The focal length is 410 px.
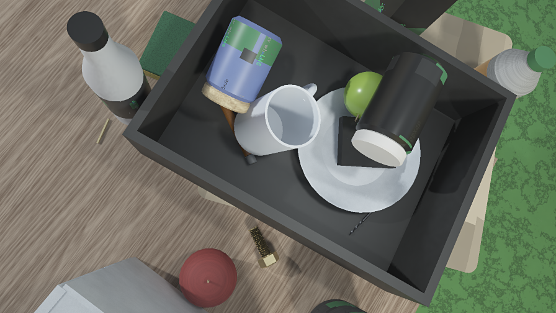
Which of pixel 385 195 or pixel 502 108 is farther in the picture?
pixel 385 195

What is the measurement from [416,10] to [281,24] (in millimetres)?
198

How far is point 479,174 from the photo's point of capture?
0.508 meters

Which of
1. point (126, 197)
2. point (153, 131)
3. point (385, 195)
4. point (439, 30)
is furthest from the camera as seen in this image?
point (439, 30)

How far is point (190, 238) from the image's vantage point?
1.821ft

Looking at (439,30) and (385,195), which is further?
(439,30)

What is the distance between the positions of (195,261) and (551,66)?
1.652ft

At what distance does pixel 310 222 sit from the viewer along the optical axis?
58.2cm

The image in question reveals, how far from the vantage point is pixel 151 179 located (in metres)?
0.560

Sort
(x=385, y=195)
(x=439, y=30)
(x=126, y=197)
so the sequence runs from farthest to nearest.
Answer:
(x=439, y=30), (x=385, y=195), (x=126, y=197)

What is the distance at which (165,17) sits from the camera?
574 mm

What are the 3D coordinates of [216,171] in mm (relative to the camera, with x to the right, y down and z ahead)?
(-87, 21, 573)

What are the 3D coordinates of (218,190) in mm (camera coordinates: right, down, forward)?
(-70, 41, 478)

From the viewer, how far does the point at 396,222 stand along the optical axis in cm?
60.3

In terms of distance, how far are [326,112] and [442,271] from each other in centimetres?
26.5

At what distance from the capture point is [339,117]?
2.004 feet

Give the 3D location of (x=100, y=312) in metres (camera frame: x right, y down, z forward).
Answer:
(-0.124, 0.109, 0.284)

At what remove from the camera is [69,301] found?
0.926ft

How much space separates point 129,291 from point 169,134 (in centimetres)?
25.1

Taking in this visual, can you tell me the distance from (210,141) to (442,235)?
331mm

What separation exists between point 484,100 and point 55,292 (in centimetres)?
55.0

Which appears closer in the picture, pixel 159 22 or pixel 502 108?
pixel 502 108

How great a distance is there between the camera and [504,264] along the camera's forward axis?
1349 millimetres
